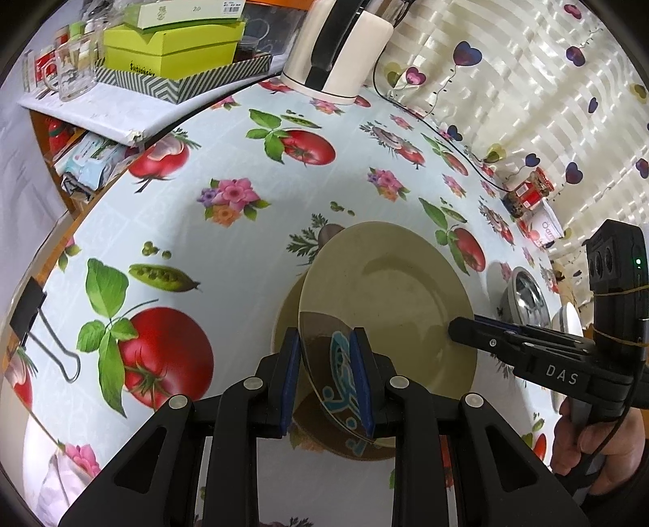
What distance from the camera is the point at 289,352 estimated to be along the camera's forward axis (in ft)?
0.33

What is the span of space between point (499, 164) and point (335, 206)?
0.57 meters

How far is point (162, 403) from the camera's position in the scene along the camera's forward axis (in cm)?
11.3

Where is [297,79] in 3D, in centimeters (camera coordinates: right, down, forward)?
(-3.9, -30.9, 31.1)

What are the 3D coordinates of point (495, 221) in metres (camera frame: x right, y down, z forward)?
(0.329, -0.097, 0.384)

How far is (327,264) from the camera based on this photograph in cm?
14.3

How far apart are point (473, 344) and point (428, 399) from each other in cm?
11.2

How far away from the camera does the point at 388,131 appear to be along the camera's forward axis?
0.37 m

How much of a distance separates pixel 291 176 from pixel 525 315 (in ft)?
1.22

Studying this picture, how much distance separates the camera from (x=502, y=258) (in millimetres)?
330

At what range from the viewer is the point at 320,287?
13.5 centimetres

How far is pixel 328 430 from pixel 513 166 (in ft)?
2.30

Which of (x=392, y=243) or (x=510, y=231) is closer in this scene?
(x=392, y=243)

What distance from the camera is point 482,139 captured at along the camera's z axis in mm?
466

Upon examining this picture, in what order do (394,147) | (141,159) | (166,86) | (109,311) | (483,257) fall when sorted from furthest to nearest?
(394,147) → (483,257) → (166,86) → (141,159) → (109,311)

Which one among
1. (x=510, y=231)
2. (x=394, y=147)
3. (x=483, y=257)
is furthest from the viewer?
(x=510, y=231)

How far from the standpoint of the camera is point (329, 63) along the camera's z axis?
0.25 metres

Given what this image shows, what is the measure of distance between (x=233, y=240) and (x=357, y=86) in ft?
1.17

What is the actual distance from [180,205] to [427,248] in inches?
7.95

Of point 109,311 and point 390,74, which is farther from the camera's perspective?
point 390,74

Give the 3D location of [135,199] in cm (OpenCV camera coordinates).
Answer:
(-15.6, -6.1, 15.9)

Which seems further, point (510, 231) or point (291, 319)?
point (510, 231)

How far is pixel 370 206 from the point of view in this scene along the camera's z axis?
0.25 meters
